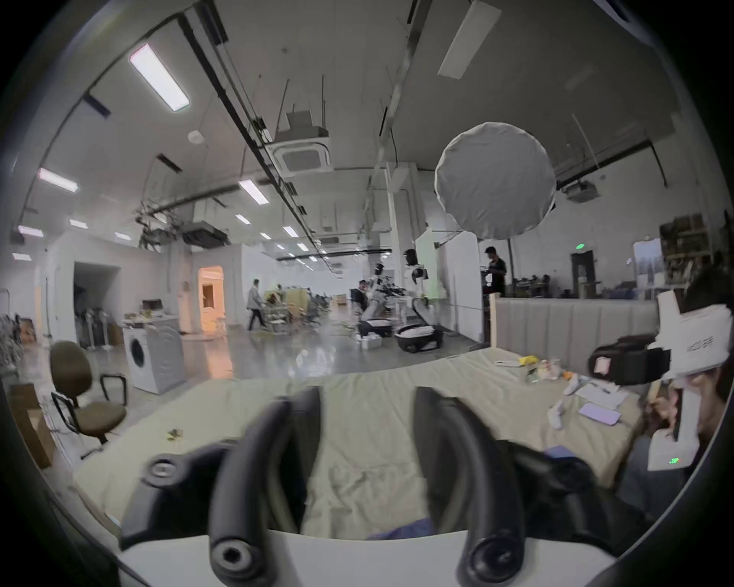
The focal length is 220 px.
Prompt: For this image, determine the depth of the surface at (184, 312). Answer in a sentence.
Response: The surface at (184, 312) has a depth from the camera of 585.2 cm.

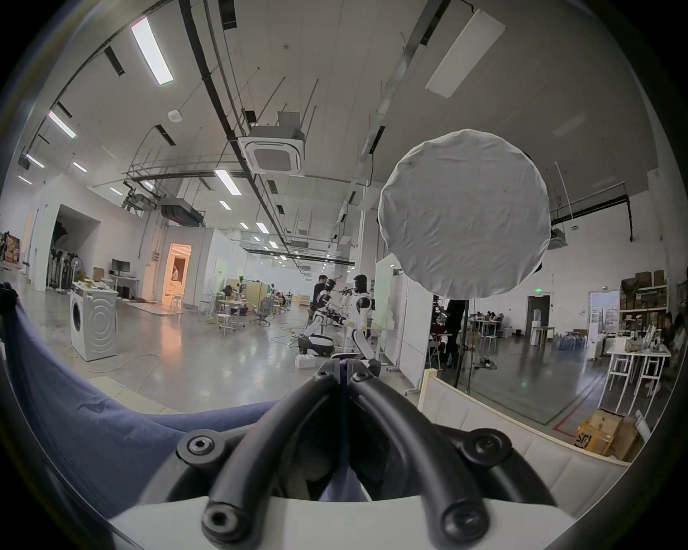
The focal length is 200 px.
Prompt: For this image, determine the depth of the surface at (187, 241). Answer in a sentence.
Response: The surface at (187, 241) has a depth from the camera of 598.8 cm.

